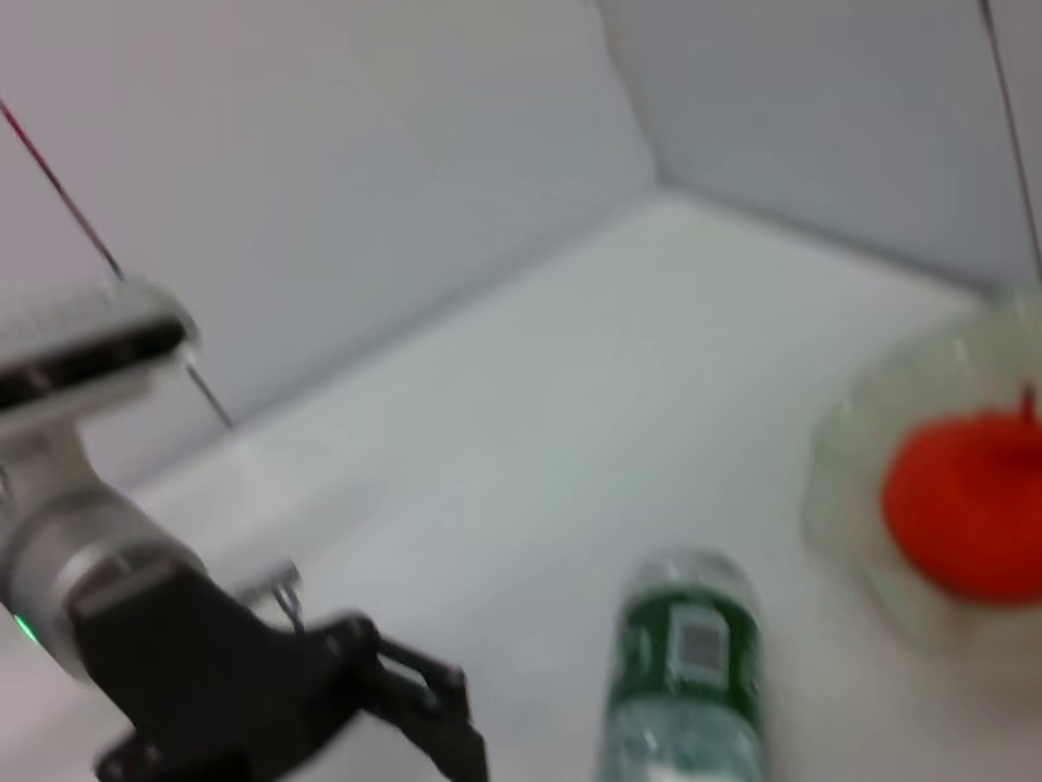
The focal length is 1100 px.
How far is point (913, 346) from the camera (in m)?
0.51
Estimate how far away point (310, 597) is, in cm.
62.9
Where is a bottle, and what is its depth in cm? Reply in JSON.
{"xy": [684, 715], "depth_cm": 38.7}
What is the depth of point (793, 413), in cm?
60.3
